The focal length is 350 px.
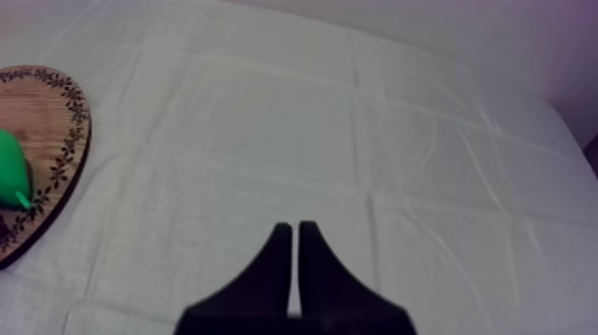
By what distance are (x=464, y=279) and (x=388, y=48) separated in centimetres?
42.8

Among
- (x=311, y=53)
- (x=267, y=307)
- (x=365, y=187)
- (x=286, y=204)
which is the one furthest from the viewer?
(x=311, y=53)

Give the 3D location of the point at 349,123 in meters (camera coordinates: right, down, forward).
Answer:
(0.050, -0.056, 0.424)

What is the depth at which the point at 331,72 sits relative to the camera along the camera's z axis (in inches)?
19.38

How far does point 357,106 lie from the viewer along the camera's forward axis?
45.1 cm

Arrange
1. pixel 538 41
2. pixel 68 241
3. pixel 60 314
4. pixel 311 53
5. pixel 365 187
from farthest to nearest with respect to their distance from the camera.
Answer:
pixel 538 41 > pixel 311 53 > pixel 365 187 > pixel 68 241 > pixel 60 314

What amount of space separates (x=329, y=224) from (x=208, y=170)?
128 mm

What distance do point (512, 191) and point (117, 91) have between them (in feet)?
1.75

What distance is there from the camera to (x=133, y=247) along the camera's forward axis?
256 mm

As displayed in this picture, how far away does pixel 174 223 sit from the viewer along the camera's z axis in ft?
0.92

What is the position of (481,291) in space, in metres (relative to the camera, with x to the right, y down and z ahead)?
(0.174, 0.124, 0.302)

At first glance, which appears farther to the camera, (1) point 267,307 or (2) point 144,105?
(2) point 144,105

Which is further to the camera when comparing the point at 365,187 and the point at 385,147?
the point at 385,147

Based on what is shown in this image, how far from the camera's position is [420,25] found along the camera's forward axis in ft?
1.95

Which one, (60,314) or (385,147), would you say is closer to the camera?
(60,314)

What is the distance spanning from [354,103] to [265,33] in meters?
0.20

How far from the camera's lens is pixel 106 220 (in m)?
0.26

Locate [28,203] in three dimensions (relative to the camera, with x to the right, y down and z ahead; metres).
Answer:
(-0.252, 0.031, 0.234)

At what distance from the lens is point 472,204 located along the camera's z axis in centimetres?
38.3

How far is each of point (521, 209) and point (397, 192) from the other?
0.644 ft

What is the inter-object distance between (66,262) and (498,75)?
0.79 metres

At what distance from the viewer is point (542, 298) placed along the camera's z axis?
31.0cm

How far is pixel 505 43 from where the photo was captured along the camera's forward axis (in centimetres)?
59.7
